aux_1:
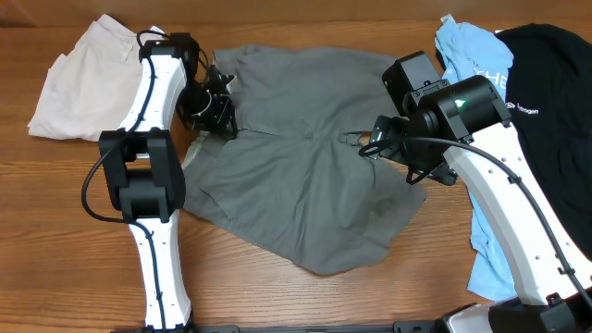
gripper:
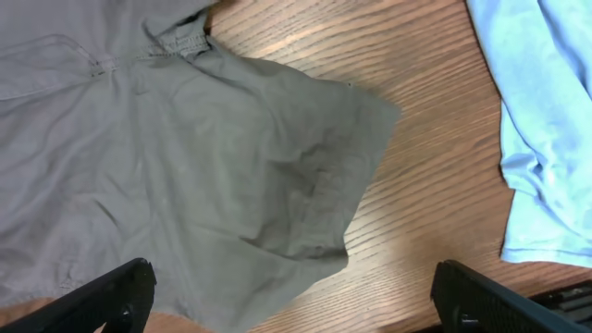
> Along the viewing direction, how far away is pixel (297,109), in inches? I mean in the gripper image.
~12 inches.
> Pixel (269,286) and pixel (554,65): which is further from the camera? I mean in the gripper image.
Pixel (269,286).
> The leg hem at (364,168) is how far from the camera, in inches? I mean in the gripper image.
~12 inches.
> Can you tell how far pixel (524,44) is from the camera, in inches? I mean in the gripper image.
~11 inches.
